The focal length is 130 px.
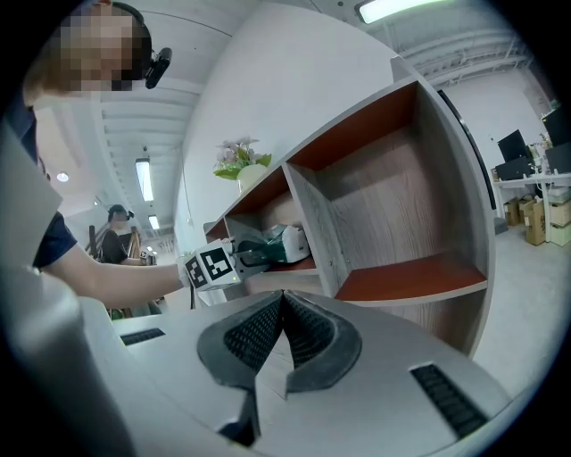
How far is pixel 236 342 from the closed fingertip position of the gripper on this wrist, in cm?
5.7

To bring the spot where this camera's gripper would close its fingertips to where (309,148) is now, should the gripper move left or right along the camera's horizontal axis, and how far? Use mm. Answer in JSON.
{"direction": "right", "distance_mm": 48}

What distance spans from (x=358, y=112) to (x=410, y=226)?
9.53 inches

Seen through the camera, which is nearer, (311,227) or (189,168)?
(311,227)

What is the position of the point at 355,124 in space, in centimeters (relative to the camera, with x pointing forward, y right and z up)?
(17.5, 11.3, 16.5)

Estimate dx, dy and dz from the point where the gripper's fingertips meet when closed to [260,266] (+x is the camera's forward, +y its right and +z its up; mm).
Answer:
(232, -60, -52)

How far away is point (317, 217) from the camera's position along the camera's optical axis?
270 millimetres

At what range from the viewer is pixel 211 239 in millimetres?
682

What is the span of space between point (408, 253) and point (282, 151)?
447 mm

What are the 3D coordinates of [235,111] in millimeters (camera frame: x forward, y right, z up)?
(558, -266, 603)

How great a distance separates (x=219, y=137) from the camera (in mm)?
690

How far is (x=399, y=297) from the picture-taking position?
0.508 ft

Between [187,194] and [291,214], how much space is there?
1607mm

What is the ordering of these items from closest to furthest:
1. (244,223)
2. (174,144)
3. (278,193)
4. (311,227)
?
(311,227)
(278,193)
(244,223)
(174,144)

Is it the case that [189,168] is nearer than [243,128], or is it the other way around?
[243,128]

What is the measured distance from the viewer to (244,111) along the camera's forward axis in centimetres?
50.8

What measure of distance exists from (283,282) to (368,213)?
1.250ft

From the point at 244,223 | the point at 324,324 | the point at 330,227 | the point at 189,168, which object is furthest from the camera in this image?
the point at 189,168

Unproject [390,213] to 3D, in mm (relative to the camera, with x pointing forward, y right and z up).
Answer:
(252, 228, 27)

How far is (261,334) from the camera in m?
0.071

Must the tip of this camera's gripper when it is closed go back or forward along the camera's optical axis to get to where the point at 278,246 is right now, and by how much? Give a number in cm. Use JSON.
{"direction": "forward", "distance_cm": 21.5}

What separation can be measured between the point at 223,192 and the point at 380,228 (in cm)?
76.4

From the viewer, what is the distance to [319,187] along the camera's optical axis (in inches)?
12.54

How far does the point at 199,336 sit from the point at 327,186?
359mm

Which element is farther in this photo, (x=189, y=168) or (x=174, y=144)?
(x=174, y=144)

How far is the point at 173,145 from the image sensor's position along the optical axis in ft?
4.977

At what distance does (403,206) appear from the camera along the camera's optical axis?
0.758 ft
